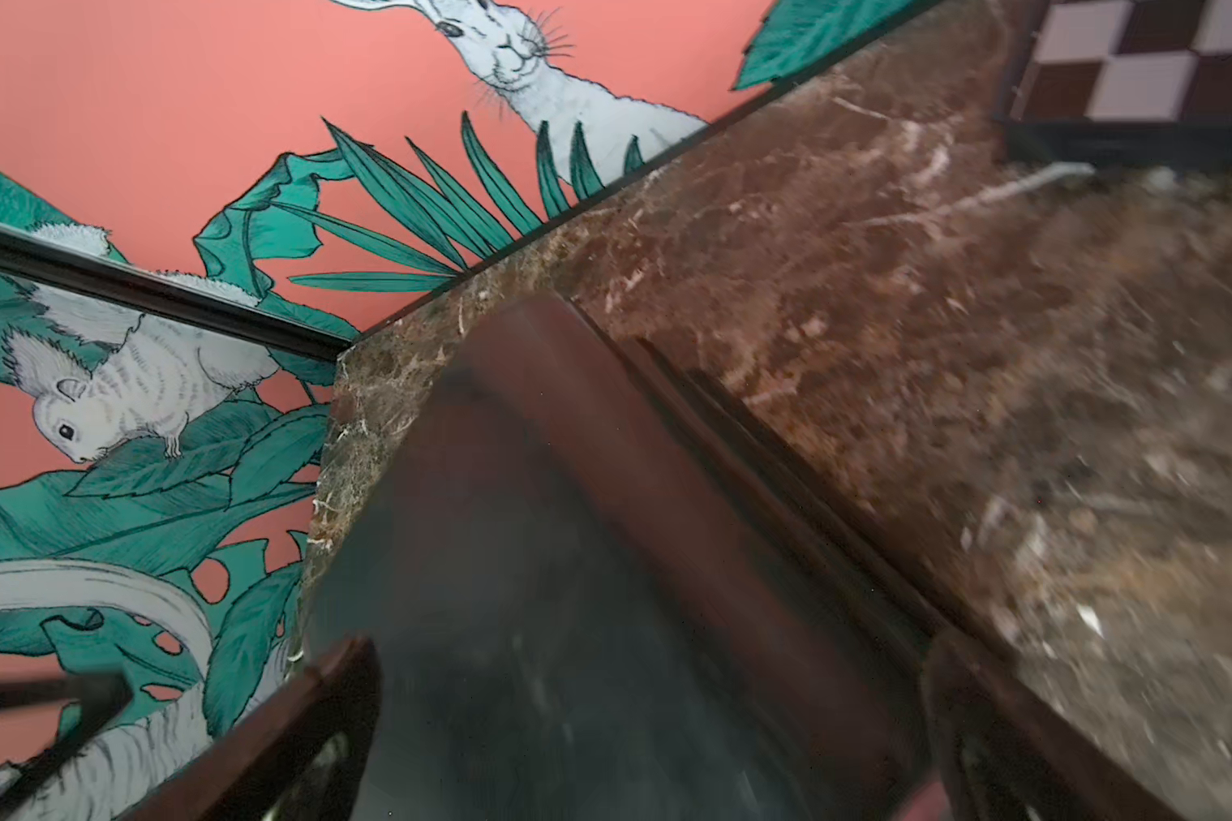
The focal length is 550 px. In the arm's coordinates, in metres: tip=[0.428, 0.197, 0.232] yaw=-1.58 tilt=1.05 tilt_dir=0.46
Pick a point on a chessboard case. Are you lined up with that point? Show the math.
Chessboard case: at (1202, 126)
Going straight down, the gripper lands at: (940, 633)
Gap right in the image ~ 0.137 m
Gap up in the image ~ 0.172 m
Image right, in the arm's axes = (cos(yaw), sin(yaw)) = (cos(-1.58), sin(-1.58)) = (-0.009, -1.000)
Image up, in the arm's axes = (-sin(yaw), cos(yaw)) = (1.000, -0.009)
Move = gap right * image right + gap up * image up = 0.137 * (-0.009, -1.000) + 0.172 * (1.000, -0.009) = (0.171, -0.139) m
New position = tip + move = (0.428, 0.197) + (0.171, -0.139) = (0.599, 0.058) m
Length of the move = sqrt(0.171**2 + (-0.139)**2) = 0.220 m
Lined up (within 0.02 m)? 0.220 >= 0.02, so no
